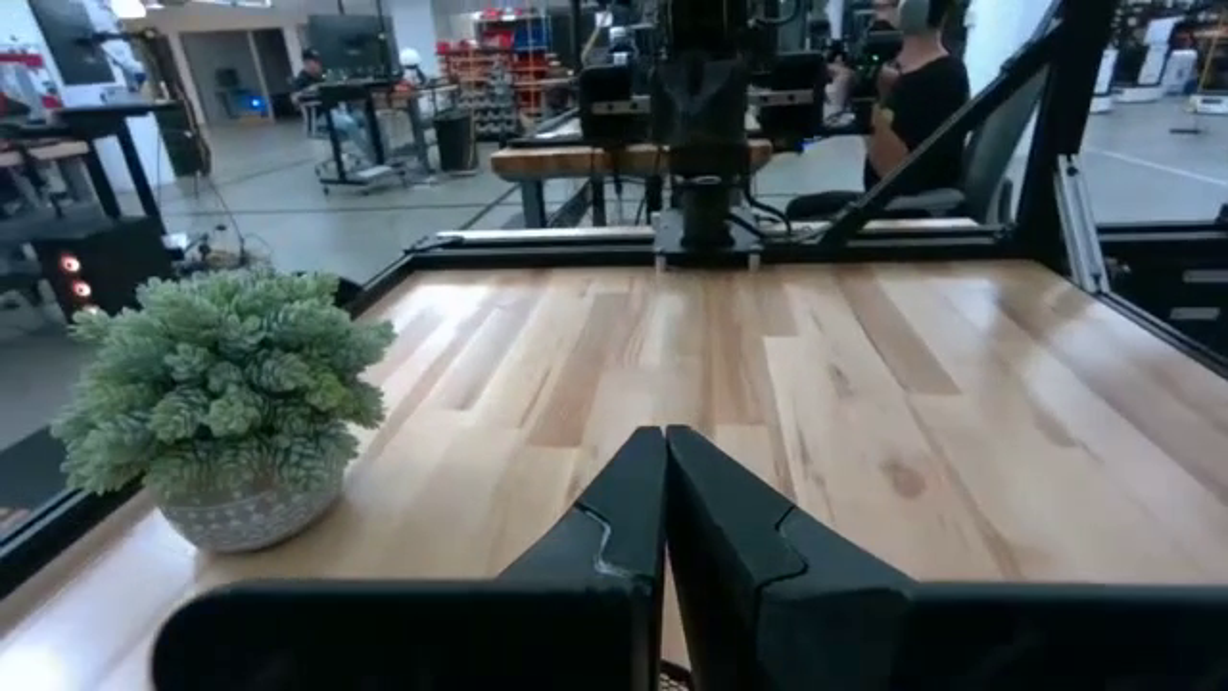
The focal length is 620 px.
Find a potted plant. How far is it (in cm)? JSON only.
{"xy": [223, 396], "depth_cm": 28.7}
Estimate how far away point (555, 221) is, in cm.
202.0
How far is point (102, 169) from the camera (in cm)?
332.7
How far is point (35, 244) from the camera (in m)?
2.814
